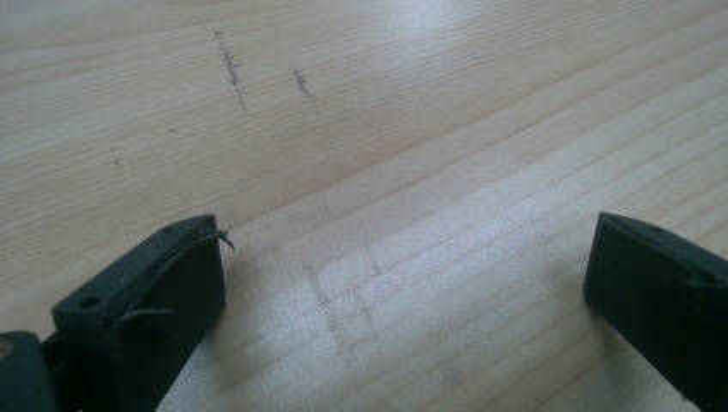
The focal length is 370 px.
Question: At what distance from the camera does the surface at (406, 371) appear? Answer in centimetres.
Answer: 9.1 cm.

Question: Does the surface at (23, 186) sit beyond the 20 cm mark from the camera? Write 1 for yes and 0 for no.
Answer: 0

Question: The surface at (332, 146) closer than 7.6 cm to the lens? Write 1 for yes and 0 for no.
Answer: 0

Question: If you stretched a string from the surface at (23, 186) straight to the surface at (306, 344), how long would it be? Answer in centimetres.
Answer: Around 10.2 cm.

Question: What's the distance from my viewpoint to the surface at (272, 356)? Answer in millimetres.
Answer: Looks like 93 mm.

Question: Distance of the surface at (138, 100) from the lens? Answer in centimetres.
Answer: I'd say 12.8 cm.

